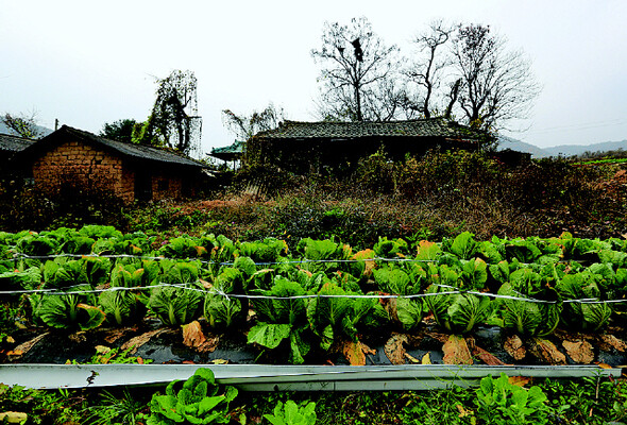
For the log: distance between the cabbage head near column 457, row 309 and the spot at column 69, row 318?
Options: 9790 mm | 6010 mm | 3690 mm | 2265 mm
2265 mm
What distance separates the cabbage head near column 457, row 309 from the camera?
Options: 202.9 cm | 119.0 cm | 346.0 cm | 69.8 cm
202.9 cm
